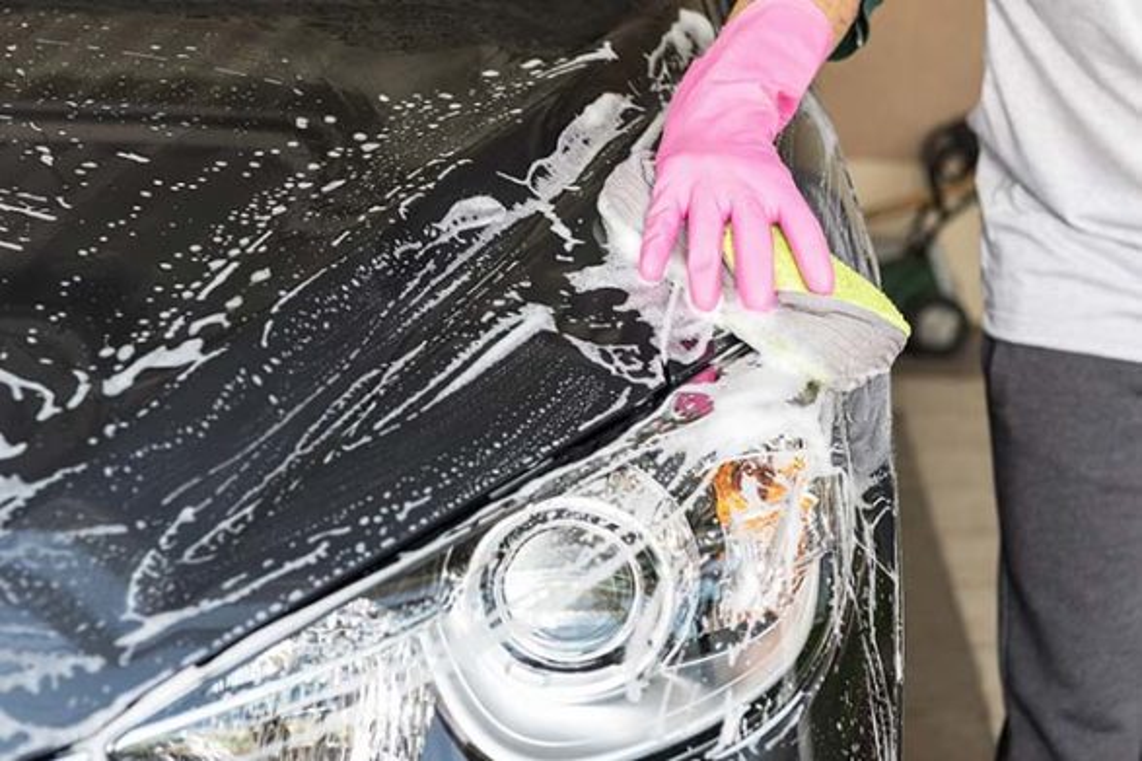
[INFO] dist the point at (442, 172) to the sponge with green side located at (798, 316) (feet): 1
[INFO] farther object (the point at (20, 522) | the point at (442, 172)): point at (442, 172)
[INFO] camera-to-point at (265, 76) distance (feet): 6
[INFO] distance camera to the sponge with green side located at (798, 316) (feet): 5
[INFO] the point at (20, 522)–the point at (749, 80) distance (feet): 2
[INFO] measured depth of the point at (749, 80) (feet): 6
